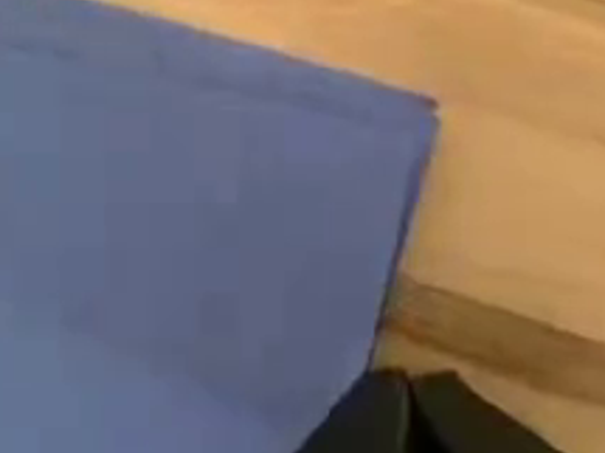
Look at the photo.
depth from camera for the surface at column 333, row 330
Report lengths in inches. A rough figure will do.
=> I'd estimate 4 in.
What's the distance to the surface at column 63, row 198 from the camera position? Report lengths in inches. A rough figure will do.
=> Maybe 4 in.
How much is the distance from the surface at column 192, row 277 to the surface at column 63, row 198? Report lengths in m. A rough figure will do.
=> Somewhere around 0.02 m.
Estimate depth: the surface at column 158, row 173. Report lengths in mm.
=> Its depth is about 110 mm.
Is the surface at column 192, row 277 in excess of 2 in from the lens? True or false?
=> true
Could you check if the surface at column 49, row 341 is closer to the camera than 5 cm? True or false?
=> false
